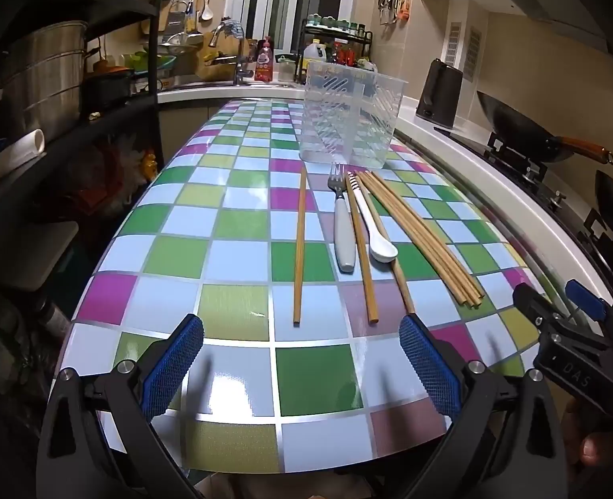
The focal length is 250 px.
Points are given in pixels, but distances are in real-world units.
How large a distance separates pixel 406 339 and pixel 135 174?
1.059m

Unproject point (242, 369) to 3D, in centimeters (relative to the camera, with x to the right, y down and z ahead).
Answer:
(-3.6, 6.8, 12.4)

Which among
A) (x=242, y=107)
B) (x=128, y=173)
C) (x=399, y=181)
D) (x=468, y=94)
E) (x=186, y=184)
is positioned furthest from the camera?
(x=468, y=94)

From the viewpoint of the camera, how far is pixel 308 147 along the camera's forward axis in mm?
344

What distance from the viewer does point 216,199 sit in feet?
0.803

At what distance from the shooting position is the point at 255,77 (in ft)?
3.642

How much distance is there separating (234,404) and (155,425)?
48 millimetres

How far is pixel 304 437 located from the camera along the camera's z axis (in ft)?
0.328

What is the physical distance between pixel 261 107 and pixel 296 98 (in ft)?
0.817

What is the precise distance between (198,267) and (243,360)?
8.2 centimetres

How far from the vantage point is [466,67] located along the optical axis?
2.333 feet

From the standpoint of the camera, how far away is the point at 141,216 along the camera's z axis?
0.206 m

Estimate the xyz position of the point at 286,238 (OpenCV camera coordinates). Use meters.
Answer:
(-0.017, -0.010, 0.214)

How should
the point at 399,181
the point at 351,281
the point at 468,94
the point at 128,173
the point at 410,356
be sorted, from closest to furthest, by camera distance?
the point at 410,356 < the point at 351,281 < the point at 399,181 < the point at 128,173 < the point at 468,94

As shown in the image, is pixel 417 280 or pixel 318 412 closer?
pixel 318 412

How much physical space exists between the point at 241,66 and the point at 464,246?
134.6 cm

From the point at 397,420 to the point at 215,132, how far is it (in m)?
0.503

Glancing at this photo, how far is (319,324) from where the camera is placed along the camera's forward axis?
0.155 metres

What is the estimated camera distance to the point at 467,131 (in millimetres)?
859

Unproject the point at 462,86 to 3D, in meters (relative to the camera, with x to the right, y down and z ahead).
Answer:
(0.736, -0.758, 0.782)

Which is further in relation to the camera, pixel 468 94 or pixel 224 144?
pixel 468 94

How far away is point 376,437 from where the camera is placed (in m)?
0.101

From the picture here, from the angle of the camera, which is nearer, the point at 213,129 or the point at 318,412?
the point at 318,412
